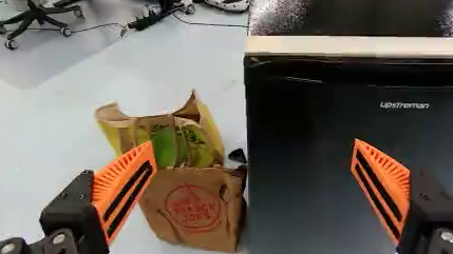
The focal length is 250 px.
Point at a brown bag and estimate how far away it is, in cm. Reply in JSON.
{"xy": [192, 203], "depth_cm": 78.1}
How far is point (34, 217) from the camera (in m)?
0.952
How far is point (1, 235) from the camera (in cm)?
89.7
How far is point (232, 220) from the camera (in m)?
0.790
